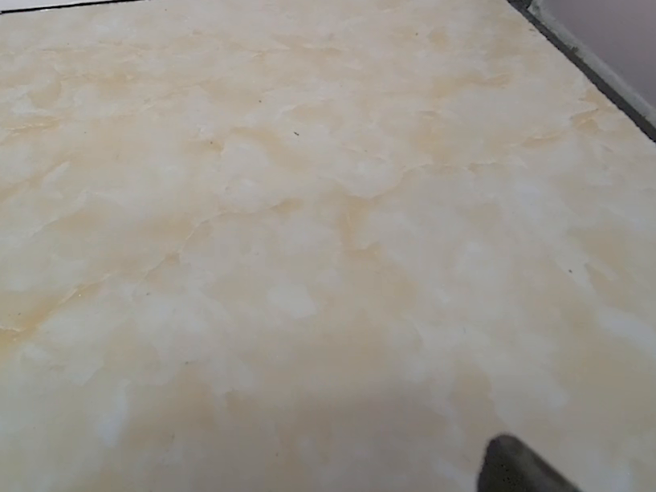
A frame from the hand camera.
Prompt: Would you say pixel (x=390, y=469) or pixel (x=37, y=168) is farther from the camera?
A) pixel (x=37, y=168)
B) pixel (x=390, y=469)
Response: A) pixel (x=37, y=168)

Prompt: Which is at less depth: pixel (x=396, y=109) or pixel (x=531, y=276)?
A) pixel (x=531, y=276)
B) pixel (x=396, y=109)
Response: A) pixel (x=531, y=276)

Prompt: Please compare pixel (x=50, y=27) and pixel (x=238, y=433) and say which is nearer to the camera.
A) pixel (x=238, y=433)
B) pixel (x=50, y=27)
Response: A) pixel (x=238, y=433)

Prompt: camera to pixel (x=421, y=403) distance pls
A) 395 millimetres
B) 213 millimetres
C) 115 millimetres
Response: B) 213 millimetres

Prompt: Estimate the true distance between pixel (x=50, y=27) and pixel (x=531, y=276).
A) 608 millimetres
B) 338 millimetres
Response: B) 338 millimetres

Prompt: Measure how far pixel (x=238, y=433) and pixel (x=396, y=109) are from each other.
A) 565 millimetres
B) 333 millimetres
C) 116 millimetres
D) 196 millimetres
Response: D) 196 millimetres

